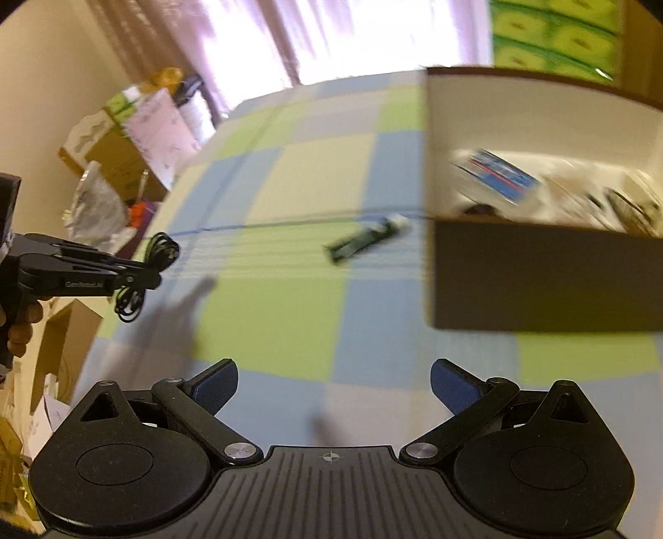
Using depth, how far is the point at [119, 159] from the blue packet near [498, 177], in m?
1.216 m
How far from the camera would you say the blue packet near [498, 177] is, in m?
0.255 m
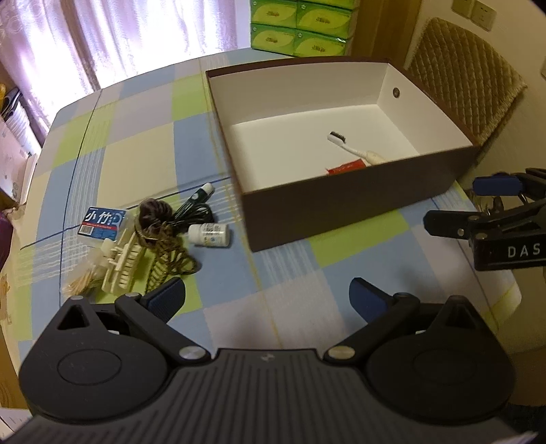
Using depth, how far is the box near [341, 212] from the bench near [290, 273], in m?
0.093 m
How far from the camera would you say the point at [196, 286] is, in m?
0.286 m
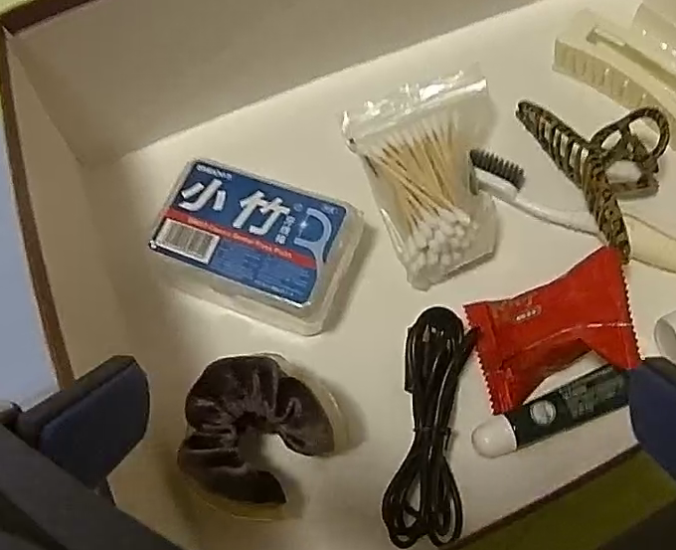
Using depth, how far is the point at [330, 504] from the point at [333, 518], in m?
0.006 m
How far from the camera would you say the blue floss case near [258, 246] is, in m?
0.309 m
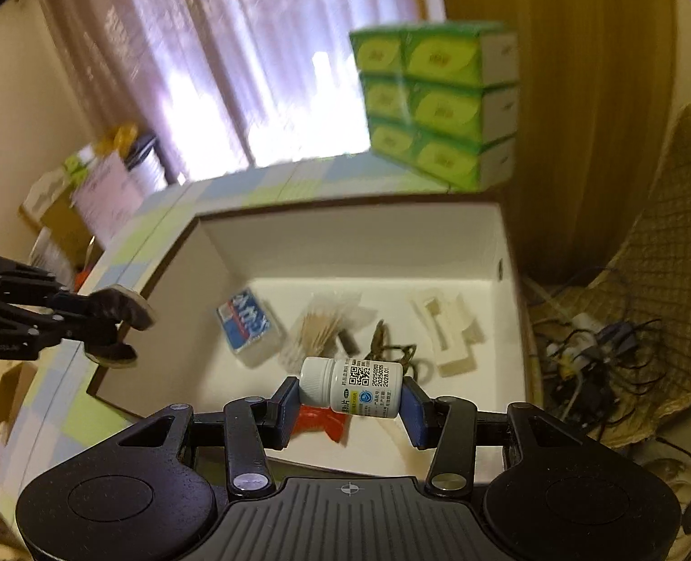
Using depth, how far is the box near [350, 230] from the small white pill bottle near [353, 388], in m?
0.240 m
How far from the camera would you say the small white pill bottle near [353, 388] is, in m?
0.129 m
